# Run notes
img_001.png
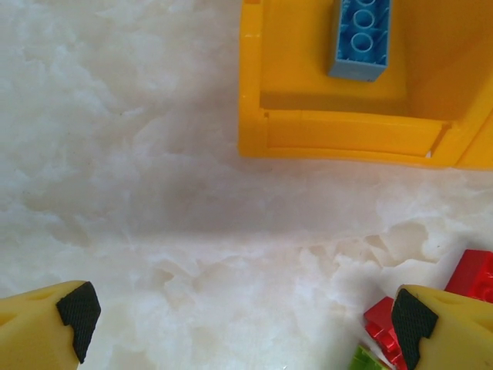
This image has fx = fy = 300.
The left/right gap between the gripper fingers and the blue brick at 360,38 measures seven centimetres to the right.
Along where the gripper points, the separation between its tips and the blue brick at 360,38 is fourteen centimetres.
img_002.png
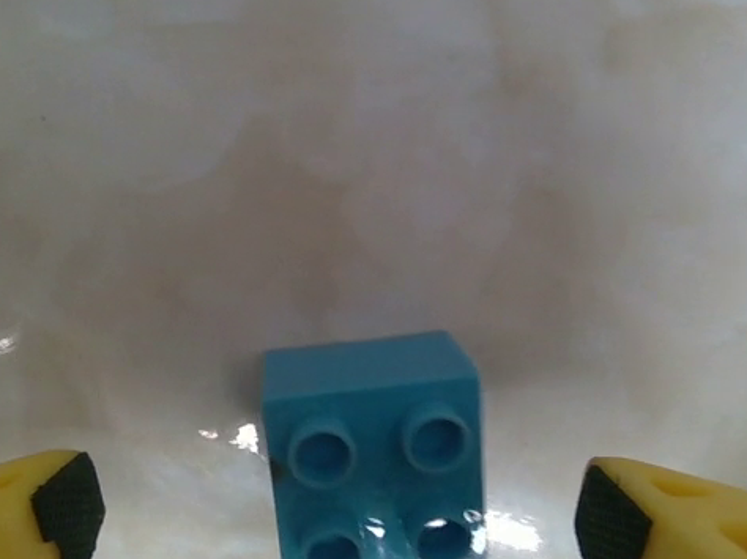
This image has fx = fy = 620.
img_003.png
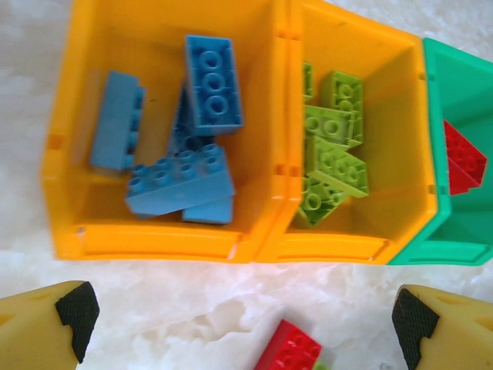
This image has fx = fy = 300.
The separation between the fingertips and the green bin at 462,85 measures thirty-one centimetres.
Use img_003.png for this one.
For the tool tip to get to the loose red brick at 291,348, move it four centimetres to the right, thirteen centimetres down and eight centimetres forward.
